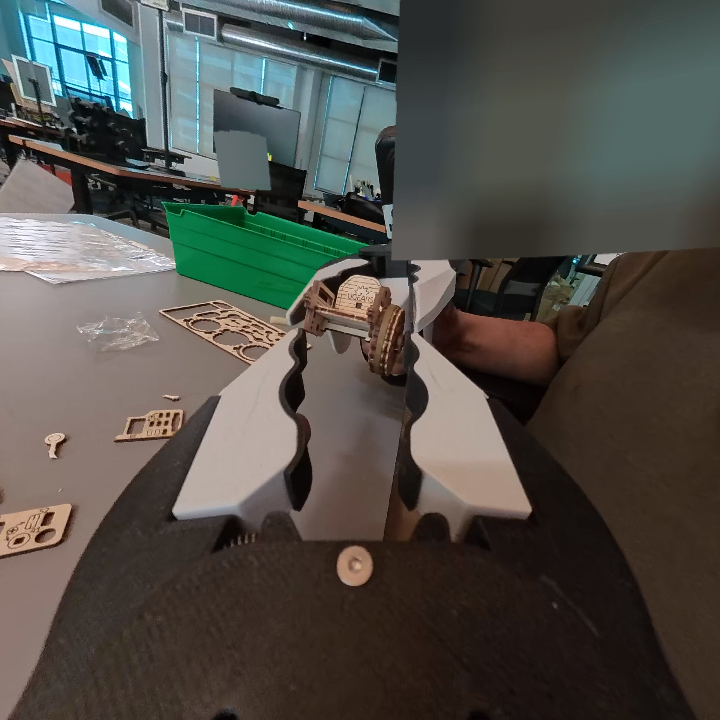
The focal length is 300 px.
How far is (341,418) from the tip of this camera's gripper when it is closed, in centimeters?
14.7

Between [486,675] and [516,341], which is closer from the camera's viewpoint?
[486,675]

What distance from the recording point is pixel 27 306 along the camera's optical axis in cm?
30.8

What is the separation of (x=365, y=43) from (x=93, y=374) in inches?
231.56

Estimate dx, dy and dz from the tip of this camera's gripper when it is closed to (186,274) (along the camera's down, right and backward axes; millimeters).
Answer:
(-122, -278, -331)

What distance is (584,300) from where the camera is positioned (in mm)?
3318

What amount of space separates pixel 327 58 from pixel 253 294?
6.49m

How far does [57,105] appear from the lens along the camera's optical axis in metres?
2.88

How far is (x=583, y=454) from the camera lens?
18.5 cm

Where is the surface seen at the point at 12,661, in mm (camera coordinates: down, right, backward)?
(113, -130, -113)

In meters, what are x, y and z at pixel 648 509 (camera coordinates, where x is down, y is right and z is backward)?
(0.070, 0.135, -0.141)

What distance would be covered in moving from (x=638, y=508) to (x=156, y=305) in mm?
475

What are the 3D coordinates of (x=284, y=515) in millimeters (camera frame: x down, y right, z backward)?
(31, -15, -60)

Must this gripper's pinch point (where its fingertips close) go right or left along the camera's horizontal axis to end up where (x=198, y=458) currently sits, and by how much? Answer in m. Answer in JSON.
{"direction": "left", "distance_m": 0.039}

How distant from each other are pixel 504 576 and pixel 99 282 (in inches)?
20.49

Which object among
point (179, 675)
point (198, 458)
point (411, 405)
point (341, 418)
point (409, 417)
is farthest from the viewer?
point (409, 417)

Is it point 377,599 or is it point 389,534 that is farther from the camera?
point 389,534

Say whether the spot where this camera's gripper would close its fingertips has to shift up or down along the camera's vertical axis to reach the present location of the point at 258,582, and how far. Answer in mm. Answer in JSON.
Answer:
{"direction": "down", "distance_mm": 50}

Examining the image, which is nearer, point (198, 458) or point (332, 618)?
point (332, 618)

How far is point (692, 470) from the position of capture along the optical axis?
135 mm

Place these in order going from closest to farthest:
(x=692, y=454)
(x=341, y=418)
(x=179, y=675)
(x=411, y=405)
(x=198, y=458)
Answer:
(x=179, y=675), (x=198, y=458), (x=411, y=405), (x=692, y=454), (x=341, y=418)

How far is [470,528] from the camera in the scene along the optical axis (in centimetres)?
6.4

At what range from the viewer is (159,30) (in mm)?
3642

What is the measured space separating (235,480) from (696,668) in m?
0.17

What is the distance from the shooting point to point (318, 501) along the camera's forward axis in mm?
201

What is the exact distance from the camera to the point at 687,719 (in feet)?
0.13

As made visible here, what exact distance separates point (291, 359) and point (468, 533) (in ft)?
0.24
